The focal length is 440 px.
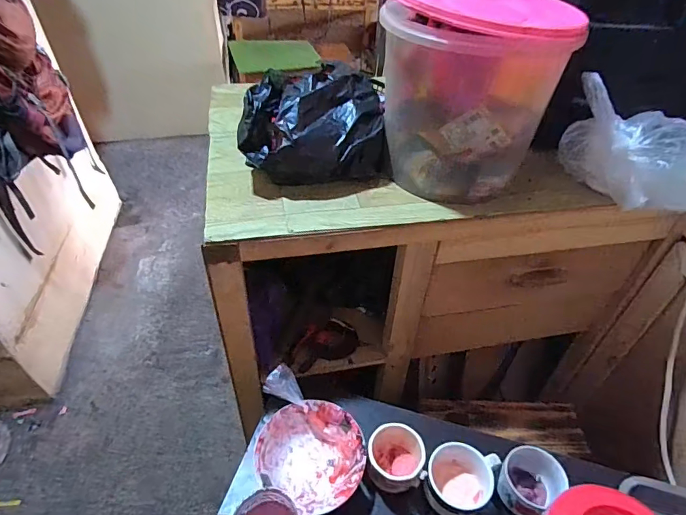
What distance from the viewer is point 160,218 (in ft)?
7.791

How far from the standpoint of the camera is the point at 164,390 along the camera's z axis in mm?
1585

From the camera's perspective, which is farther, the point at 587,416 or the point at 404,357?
the point at 587,416

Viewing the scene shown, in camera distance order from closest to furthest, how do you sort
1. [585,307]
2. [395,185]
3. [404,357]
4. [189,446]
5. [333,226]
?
[333,226], [395,185], [404,357], [585,307], [189,446]

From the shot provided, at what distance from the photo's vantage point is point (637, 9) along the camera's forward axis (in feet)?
2.055

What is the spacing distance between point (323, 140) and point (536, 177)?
14.36 inches

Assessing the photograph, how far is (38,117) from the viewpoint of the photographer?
1.243 m

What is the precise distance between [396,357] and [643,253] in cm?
49.8

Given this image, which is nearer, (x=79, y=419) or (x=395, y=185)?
(x=395, y=185)

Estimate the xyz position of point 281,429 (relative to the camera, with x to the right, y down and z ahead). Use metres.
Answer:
(-0.092, 0.260, 0.663)

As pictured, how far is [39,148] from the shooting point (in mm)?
1475

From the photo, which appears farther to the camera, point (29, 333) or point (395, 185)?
point (29, 333)

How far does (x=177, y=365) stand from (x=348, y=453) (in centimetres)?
121.9

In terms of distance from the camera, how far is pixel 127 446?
1.448m

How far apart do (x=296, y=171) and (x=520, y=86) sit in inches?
12.56

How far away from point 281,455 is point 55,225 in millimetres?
1528

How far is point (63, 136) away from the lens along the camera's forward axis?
1.436 m

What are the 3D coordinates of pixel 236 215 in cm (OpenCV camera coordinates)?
(-15.1, -5.9, 62.0)

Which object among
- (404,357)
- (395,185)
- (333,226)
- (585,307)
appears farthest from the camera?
(585,307)

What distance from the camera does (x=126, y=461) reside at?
1418 mm

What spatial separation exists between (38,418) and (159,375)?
392 millimetres

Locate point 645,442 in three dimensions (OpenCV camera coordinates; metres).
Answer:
(0.622, 0.379, 0.901)

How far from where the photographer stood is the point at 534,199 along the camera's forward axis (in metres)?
0.691
